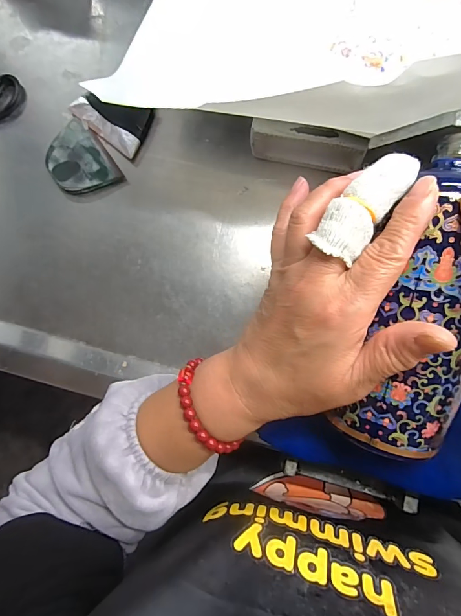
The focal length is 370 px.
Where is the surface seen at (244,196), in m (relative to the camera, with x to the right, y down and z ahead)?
(0.013, -0.107, 0.349)

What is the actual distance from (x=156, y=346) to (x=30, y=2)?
39.3cm

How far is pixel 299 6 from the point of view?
0.31 meters

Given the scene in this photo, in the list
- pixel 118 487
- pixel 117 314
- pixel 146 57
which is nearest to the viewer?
pixel 118 487

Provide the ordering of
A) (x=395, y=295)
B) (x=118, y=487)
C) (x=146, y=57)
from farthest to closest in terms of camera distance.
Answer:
1. (x=146, y=57)
2. (x=118, y=487)
3. (x=395, y=295)

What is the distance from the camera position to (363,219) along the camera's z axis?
184 mm

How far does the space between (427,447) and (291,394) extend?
87mm

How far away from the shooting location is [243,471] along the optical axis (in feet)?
1.22

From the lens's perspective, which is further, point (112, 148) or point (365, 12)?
point (112, 148)

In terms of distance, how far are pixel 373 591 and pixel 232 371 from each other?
0.14 metres

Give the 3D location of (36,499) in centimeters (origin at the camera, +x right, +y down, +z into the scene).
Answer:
(-13.5, 13.3, 26.2)

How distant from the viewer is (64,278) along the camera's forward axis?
0.37m

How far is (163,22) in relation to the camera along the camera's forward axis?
0.29 meters

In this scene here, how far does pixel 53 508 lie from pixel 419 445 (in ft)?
0.80

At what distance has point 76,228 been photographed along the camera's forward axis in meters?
0.37

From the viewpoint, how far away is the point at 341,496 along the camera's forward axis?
0.34 m

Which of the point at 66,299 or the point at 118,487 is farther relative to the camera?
the point at 66,299

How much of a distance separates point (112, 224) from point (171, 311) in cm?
10.7

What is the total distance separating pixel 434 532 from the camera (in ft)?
0.89

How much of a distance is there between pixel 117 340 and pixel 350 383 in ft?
0.77

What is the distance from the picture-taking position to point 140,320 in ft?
1.14

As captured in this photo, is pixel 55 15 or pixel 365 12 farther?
pixel 55 15

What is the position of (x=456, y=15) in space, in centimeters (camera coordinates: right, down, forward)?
(18.8, -24.3, 29.5)
